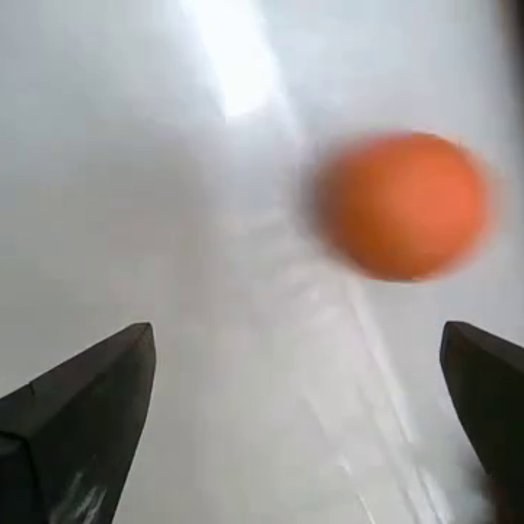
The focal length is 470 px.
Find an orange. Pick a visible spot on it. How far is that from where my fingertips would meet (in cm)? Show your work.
Where the fingertips would meet: pixel (300, 345), depth ≈ 10.9 cm
Orange: pixel (402, 195), depth ≈ 21.1 cm
Ahead = object depth - fingertip depth = 21.1 - 10.9 = 10.2 cm
Right of the fingertips ≈ 5.6 cm
Down from the fingertips ≈ -4.9 cm
Straight-line distance = √(ahead² + right² + down²) = √(10.2² + 5.6² + (-4.9)²) = 12.6 cm
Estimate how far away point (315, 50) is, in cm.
23.9
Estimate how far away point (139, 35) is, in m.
0.226
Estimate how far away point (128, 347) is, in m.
0.090
